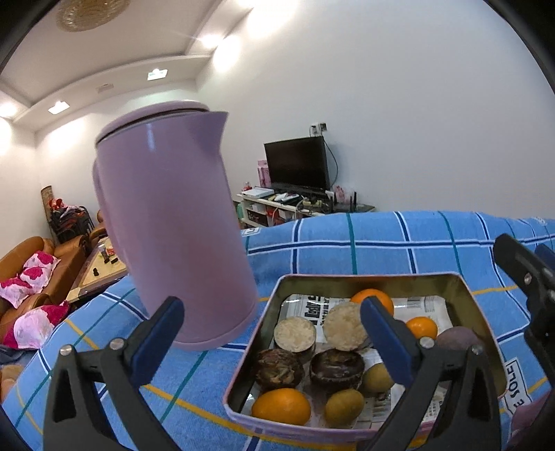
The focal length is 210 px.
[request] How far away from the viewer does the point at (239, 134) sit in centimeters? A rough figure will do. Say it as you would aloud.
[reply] Two hundred sixty-six centimetres.
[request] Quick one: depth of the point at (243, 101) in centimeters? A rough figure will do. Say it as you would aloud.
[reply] Two hundred twenty-nine centimetres.
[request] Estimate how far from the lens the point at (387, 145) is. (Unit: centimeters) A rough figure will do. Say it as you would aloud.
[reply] One hundred seventeen centimetres.
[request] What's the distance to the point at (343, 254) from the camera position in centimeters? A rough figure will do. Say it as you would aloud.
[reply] Twenty-five centimetres.
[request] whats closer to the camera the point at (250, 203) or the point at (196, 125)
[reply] The point at (196, 125).
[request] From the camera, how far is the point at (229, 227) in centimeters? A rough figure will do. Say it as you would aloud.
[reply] Nineteen centimetres.
